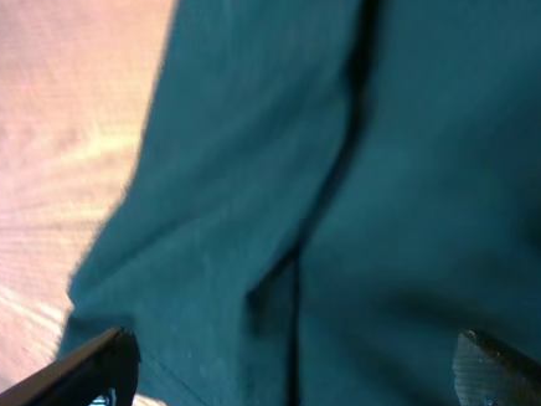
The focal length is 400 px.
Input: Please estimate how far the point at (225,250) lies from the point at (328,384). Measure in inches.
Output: 2.9 inches.
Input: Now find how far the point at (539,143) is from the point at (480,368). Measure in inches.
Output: 3.0 inches.
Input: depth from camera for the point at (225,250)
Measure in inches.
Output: 7.4 inches.
